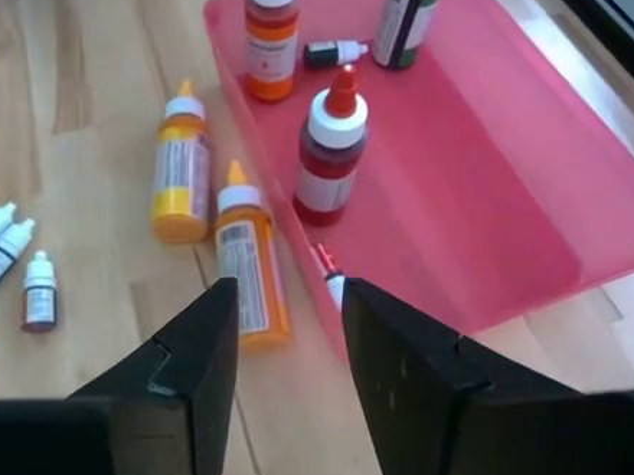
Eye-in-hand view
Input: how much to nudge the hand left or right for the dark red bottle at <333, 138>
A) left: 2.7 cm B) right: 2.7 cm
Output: B
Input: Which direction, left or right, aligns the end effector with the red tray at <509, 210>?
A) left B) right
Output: B
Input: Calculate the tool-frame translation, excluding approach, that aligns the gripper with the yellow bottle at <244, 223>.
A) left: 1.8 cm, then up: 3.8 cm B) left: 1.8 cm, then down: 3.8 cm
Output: B
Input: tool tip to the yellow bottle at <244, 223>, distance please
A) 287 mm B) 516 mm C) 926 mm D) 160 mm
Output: D
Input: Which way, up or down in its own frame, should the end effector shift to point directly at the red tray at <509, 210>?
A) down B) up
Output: A
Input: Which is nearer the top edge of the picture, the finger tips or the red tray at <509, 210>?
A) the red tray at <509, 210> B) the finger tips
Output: A
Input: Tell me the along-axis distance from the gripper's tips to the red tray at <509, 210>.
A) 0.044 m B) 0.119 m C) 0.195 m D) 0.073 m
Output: C
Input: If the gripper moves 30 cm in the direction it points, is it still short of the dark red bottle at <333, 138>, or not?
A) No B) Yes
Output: A
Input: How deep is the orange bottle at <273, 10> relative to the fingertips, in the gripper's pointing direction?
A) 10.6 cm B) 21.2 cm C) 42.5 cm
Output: B
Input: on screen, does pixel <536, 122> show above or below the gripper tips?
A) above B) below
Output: A
